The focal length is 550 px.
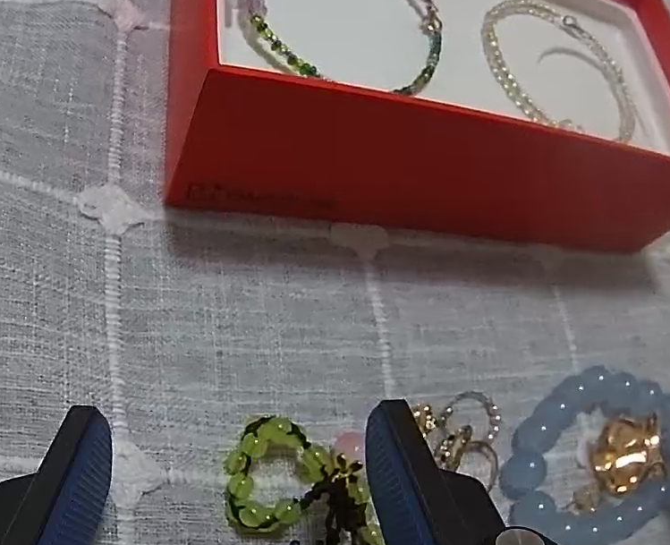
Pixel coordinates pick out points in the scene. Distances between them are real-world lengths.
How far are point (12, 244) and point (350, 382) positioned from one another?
0.091 meters

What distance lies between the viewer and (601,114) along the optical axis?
8.11 inches

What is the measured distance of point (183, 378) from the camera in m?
0.150

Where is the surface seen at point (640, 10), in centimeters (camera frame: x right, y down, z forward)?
(12.5, -10.1, 22.7)

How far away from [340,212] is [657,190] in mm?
101

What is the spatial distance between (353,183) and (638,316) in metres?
0.124

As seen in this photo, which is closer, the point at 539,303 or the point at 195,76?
the point at 195,76

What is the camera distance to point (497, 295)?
0.654 ft

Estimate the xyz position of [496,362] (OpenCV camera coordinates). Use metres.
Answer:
(0.048, 0.027, 0.188)

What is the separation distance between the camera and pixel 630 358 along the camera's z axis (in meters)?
0.210

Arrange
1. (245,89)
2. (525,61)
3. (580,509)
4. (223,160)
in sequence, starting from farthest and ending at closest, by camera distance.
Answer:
(525,61) > (580,509) > (223,160) > (245,89)

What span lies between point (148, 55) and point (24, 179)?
58mm

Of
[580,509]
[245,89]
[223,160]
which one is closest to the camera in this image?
[245,89]

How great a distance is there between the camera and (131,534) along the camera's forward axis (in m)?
0.129

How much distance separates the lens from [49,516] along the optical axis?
80 millimetres

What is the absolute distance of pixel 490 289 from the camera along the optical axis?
0.655 feet

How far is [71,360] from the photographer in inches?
5.53

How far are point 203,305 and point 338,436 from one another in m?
0.047

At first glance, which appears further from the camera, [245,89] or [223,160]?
[223,160]

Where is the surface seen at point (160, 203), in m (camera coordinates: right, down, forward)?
(-0.046, -0.018, 0.168)

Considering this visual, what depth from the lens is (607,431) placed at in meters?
0.189

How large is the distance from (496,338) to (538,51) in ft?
0.311

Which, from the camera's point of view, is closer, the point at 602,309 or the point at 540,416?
the point at 540,416
